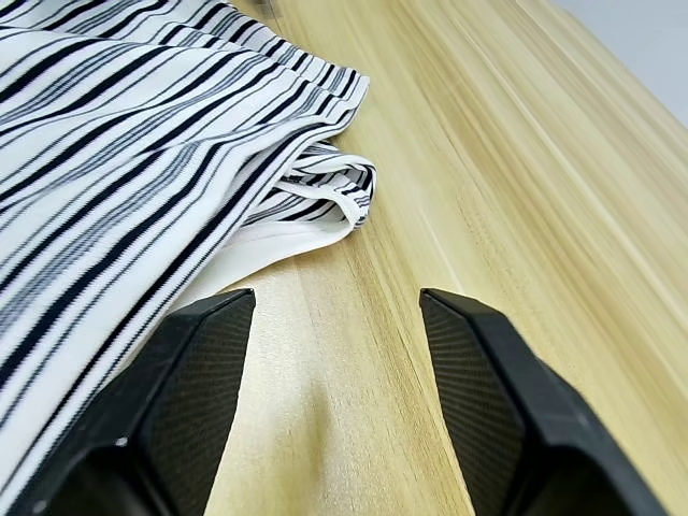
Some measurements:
the point at (245, 444) camera depth: 0.128 meters.
the shirt located at (139, 139) camera depth: 0.160 meters.
the point at (555, 189) camera depth: 0.318 meters.
the point at (482, 108) camera depth: 0.351 meters.
